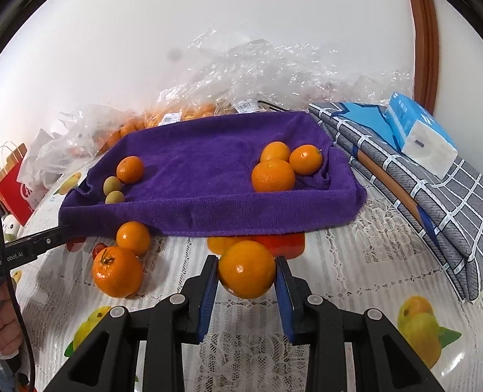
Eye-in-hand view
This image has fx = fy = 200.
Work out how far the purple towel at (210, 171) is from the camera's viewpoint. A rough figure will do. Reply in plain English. I'd estimate 24 cm.
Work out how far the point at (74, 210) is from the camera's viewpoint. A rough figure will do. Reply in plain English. I'd estimate 17 cm.
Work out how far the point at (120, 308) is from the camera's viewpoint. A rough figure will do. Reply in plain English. I'd estimate 6 cm.
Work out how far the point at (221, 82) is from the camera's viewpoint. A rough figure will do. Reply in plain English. I'd estimate 39 cm.
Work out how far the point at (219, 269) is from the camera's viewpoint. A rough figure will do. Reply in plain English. I'd estimate 11 cm.
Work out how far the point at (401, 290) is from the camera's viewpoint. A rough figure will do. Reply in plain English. I'd estimate 11 cm.
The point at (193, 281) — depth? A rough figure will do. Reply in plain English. Roughly 9 cm from the viewpoint.
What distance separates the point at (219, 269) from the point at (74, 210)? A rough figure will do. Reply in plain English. Looks like 20 cm.
